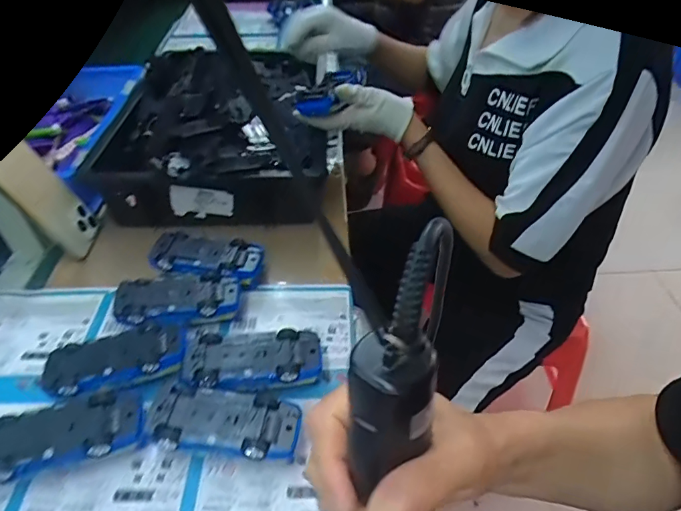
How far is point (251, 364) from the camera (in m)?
0.43
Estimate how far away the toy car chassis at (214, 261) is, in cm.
55.3
